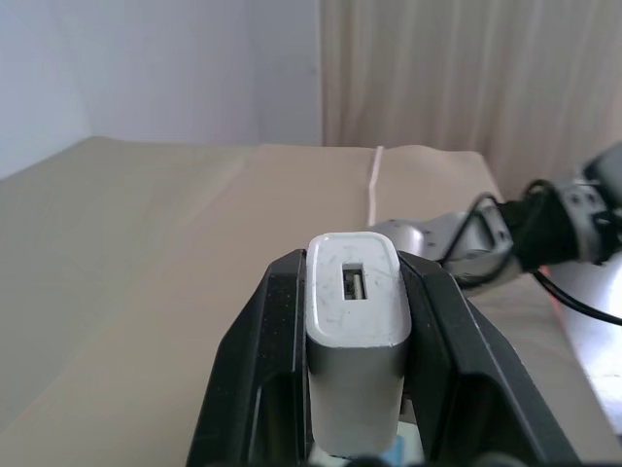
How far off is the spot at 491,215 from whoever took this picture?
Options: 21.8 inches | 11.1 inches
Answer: 11.1 inches
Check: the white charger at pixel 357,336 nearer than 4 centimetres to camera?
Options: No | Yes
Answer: No
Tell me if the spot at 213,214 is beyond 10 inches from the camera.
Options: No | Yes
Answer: Yes
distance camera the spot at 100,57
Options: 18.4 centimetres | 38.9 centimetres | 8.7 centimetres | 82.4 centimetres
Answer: 82.4 centimetres
